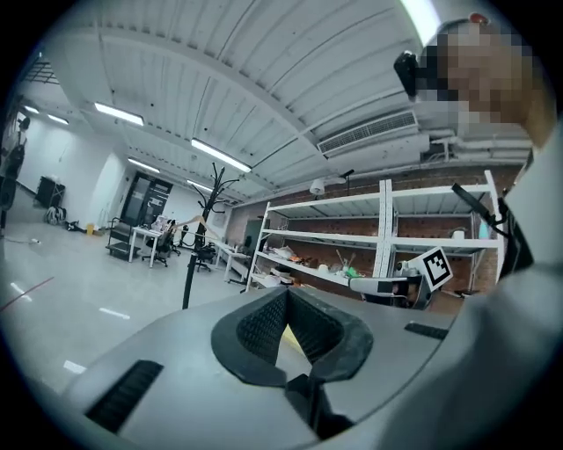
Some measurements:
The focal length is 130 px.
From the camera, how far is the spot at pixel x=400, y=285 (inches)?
7.0

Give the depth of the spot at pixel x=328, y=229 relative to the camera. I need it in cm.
213.1

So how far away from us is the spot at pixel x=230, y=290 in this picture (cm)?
262.3

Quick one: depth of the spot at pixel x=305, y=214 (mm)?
2303

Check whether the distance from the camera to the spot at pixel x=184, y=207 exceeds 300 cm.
yes

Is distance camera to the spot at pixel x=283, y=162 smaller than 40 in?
no

